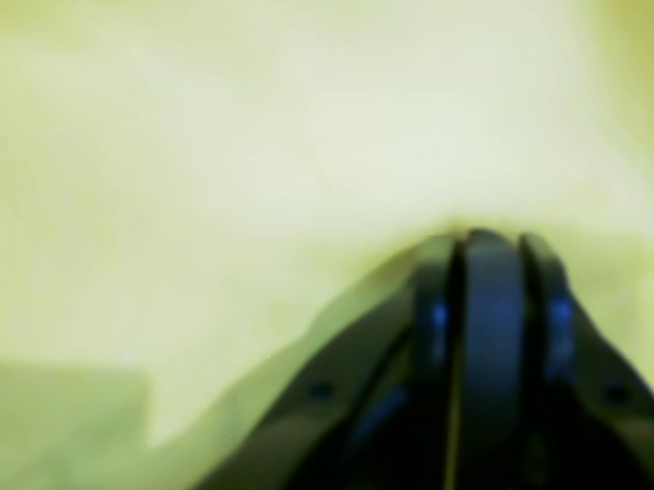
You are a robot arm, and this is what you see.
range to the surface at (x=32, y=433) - 11.8 cm
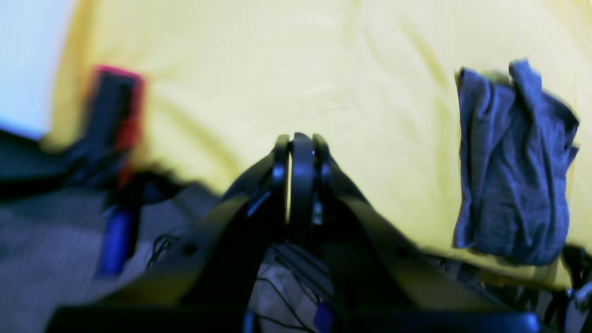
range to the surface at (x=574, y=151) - 38.5 cm
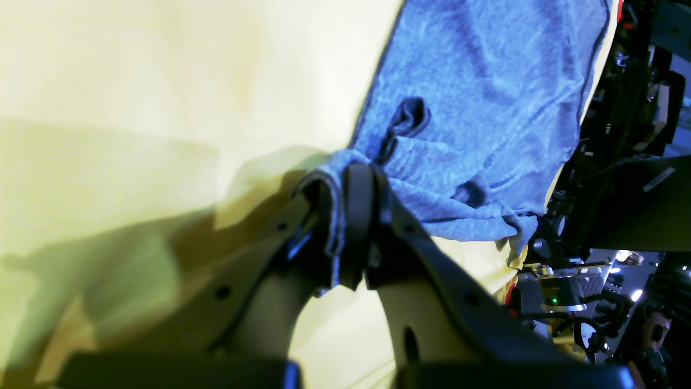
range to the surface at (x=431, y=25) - 13.3 cm
